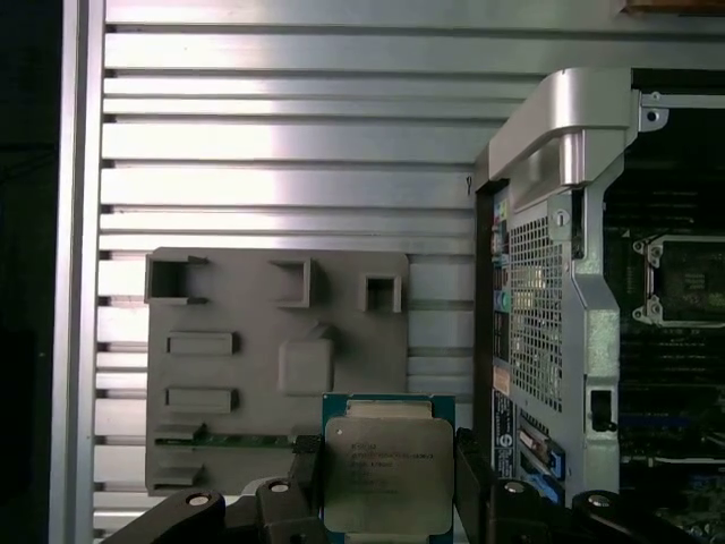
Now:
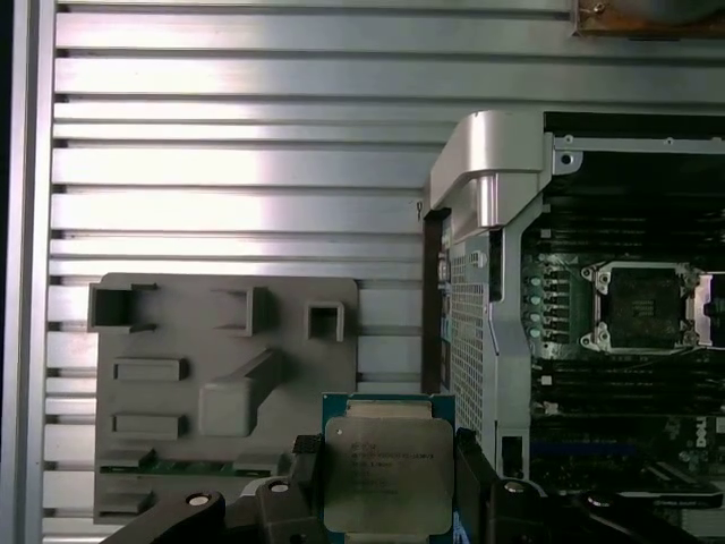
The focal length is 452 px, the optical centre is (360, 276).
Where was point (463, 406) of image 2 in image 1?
[531, 371]
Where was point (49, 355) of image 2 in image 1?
[99, 330]
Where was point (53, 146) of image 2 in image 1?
[103, 121]
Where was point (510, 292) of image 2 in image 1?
[592, 250]
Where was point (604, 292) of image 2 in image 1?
[656, 266]
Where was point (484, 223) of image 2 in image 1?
[567, 181]
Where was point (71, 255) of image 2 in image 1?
[121, 230]
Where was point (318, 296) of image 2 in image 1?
[374, 268]
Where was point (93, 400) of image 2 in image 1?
[144, 375]
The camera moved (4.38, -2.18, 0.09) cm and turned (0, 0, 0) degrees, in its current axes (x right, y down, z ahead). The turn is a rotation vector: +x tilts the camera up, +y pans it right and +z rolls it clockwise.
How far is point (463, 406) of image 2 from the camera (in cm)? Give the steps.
Same point in image 1: (531, 371)
Lens distortion: small
Corrected for the turn = (531, 371) rotated by (0, 0, 0) degrees = (531, 371)
Disparity in x = 531 - 463 = 68 px
Pixels from centre = 531 - 360 = 171 px
Depth = (focal length · move right - pixels from centre · move ahead) / disparity = (452 · 4.38 - 171 · 0.09) / 68 = (1979.76 - 15.39) / 68 = 1964.37 / 68 = 28.9 cm
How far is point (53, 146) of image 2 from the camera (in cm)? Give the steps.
Same point in image 1: (103, 121)
Lens distortion: small
Corrected for the turn = (103, 121) rotated by (0, 0, 0) degrees = (103, 121)
Disparity in x = 103 - 53 = 50 px
Pixels from centre = 103 - 360 = -257 px
Depth = (focal length · move right - pixels from centre · move ahead) / disparity = (452 · 4.38 - (-257) · 0.09) / 50 = (1979.76 - (-23.13)) / 50 = 2002.89 / 50 = 40.1 cm
